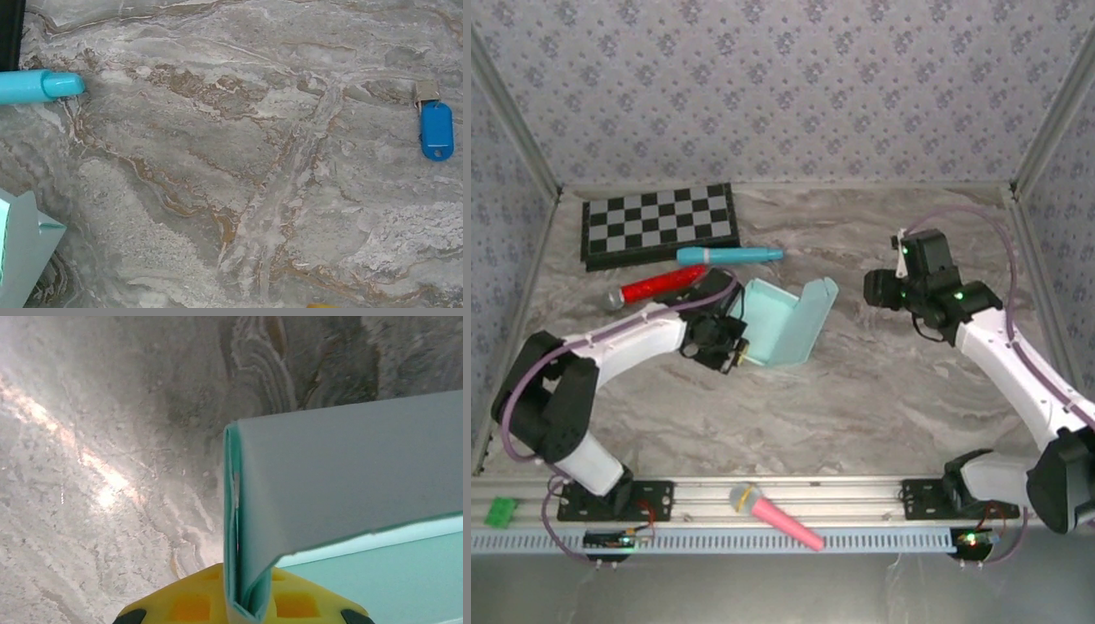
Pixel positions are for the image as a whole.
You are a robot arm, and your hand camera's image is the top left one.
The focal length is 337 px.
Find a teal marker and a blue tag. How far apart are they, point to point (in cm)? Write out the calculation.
Teal marker: pixel (6, 87), depth ~ 33.7 cm
Blue tag: pixel (435, 133), depth ~ 26.1 cm
Difference across the image ~ 38.9 cm
Depth difference = 33.7 - 26.1 = 7.6 cm
Distance = sqrt(difference across the image**2 + depth difference**2) = sqrt(38.9**2 + 7.6**2) = 39.6 cm
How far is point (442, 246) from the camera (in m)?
0.244
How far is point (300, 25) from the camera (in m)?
0.320
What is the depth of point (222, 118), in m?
0.310
